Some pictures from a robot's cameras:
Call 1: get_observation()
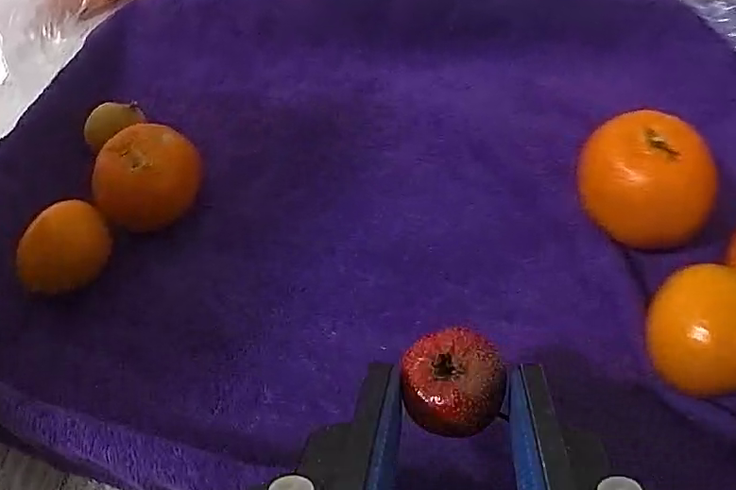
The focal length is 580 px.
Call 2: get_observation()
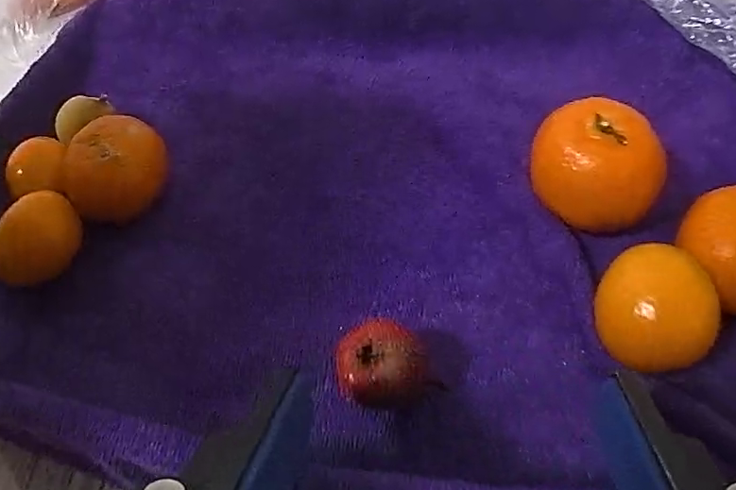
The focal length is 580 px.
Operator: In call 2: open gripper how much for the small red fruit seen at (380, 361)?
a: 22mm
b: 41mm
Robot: a
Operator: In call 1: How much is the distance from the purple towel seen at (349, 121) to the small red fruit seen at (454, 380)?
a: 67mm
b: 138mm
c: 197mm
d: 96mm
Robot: b
